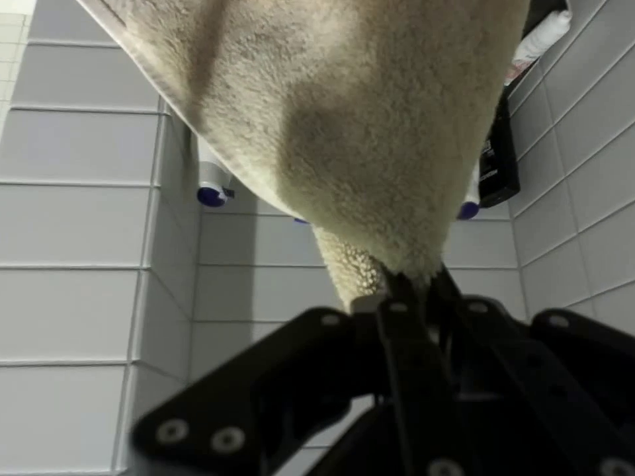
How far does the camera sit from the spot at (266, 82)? Roughly 6.2 inches.
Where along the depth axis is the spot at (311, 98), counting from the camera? 6.0 inches or so.
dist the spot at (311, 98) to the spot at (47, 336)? ~12.6 inches
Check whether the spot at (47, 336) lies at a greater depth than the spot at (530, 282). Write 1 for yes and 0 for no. 0
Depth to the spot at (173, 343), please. About 20.0 inches.
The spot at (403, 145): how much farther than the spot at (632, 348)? Estimated 1.5 inches.
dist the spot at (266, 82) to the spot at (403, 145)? approx 1.9 inches
